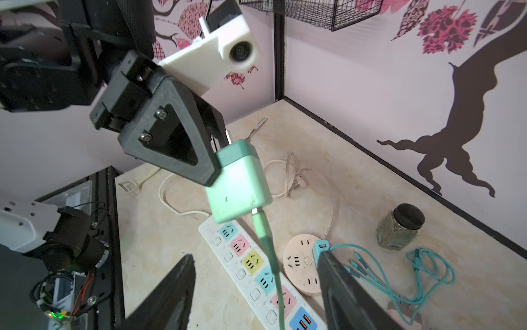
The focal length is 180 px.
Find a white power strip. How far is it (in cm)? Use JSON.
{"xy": [244, 260], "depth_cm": 37.6}
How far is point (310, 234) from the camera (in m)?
0.427
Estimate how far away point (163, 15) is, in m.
0.516
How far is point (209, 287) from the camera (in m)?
0.377
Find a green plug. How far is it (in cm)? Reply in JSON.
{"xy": [238, 193], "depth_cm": 11.9}
